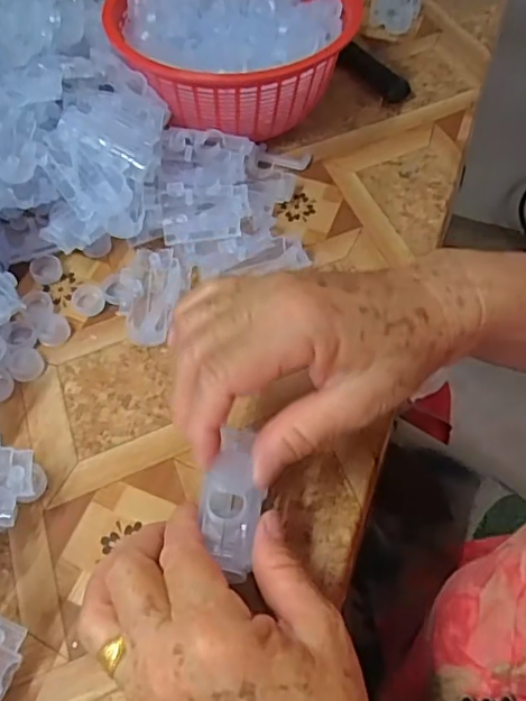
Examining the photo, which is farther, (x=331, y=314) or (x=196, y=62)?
(x=196, y=62)

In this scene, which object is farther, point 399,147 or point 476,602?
point 399,147

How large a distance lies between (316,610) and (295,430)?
0.241ft

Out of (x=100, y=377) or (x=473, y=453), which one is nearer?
(x=100, y=377)

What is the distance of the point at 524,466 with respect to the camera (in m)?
1.208

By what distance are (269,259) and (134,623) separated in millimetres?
244

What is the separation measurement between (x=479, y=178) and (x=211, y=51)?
104.7cm

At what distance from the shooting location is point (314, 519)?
1.068 feet

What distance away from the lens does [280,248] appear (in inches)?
16.37

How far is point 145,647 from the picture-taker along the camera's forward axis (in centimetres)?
24.0

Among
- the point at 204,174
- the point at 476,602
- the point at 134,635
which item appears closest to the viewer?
the point at 134,635

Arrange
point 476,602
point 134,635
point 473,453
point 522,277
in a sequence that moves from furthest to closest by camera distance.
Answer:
point 473,453 > point 476,602 > point 522,277 > point 134,635

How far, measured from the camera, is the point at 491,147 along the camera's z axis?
4.312ft

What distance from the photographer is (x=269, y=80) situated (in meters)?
0.429

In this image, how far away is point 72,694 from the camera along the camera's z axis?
0.277 metres

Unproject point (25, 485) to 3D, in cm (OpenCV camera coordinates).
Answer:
(-11.9, 6.7, 30.6)

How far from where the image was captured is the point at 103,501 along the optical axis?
32.8 cm

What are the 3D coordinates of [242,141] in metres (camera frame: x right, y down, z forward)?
(-0.016, -0.154, 0.461)

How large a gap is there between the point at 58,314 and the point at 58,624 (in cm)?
18.7

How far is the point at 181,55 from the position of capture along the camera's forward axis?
467mm

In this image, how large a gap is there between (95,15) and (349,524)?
409mm

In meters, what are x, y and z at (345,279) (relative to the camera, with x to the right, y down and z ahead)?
(0.035, -0.031, 0.276)

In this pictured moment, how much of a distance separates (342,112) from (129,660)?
1.462 feet
